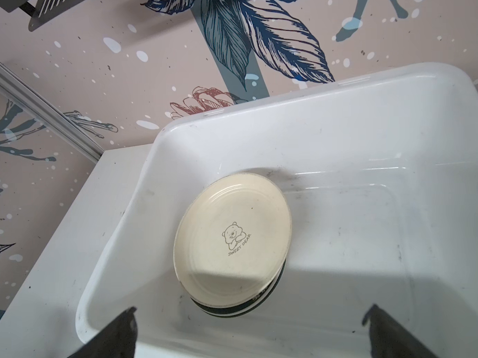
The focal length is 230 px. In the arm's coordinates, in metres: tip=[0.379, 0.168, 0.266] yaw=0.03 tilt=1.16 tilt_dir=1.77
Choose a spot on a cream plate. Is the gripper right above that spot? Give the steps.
Cream plate: at (232, 234)
Spot straight below the gripper: (328, 357)
Offset right in the image ≈ -0.112 m
Offset up in the image ≈ 0.152 m
Image right, in the arm's axes = (cos(yaw), sin(yaw)) = (cos(0.03), sin(0.03)) = (1.000, 0.030)
Image up, in the arm's axes = (-sin(yaw), cos(yaw)) = (-0.030, 1.000)
Move = offset right * image right + offset up * image up = -0.112 * (1.000, 0.030) + 0.152 * (-0.030, 1.000) = (-0.117, 0.149) m
Target = tip + move = (0.379, 0.168) + (-0.117, 0.149) = (0.262, 0.317) m
Length of the move = sqrt((-0.117)^2 + 0.149^2) = 0.189 m
Lined up (within 0.02 m)? 0.189 >= 0.02, so no
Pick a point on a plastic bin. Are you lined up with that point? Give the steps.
Plastic bin: at (354, 134)
Spot straight below the gripper: (328, 357)
Offset right in the image ≈ 0.096 m
Offset up in the image ≈ 0.245 m
Image right, in the arm's axes = (cos(yaw), sin(yaw)) = (cos(0.03), sin(0.03)) = (1.000, 0.030)
Image up, in the arm's axes = (-sin(yaw), cos(yaw)) = (-0.030, 1.000)
Move = offset right * image right + offset up * image up = 0.096 * (1.000, 0.030) + 0.245 * (-0.030, 1.000) = (0.089, 0.248) m
Target = tip + move = (0.379, 0.168) + (0.089, 0.248) = (0.468, 0.416) m
Length of the move = sqrt(0.089^2 + 0.248^2) = 0.263 m
Lined up (within 0.02 m)? 0.263 >= 0.02, so no
